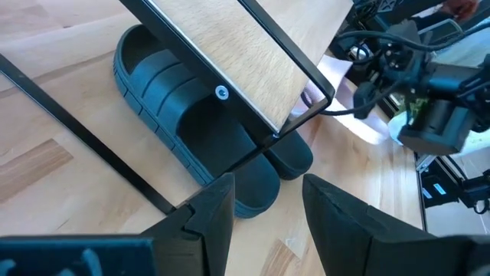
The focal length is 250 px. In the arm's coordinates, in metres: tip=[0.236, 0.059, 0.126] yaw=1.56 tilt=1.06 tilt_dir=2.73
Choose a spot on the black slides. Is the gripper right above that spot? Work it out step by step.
Black slides: pixel (191, 131)
Where the gripper would land: (160, 241)
Gap right in the image ≈ 0.002 m
Gap up in the image ≈ 0.098 m
Image right, in the arm's axes = (cos(yaw), sin(yaw)) = (cos(1.56), sin(1.56)) = (0.011, 1.000)
Image up, in the arm's axes = (-sin(yaw), cos(yaw)) = (-1.000, 0.011)
Move = gap right × image right + gap up × image up = 0.002 × (0.011, 1.000) + 0.098 × (-1.000, 0.011) = (-0.098, 0.003) m
Target = tip + move = (0.236, 0.059) + (-0.098, 0.003) = (0.138, 0.062) m
Distance to move = √((-0.098)² + 0.003²) = 0.098 m
Lined up (within 0.02 m)? 0.098 ≥ 0.02, so no
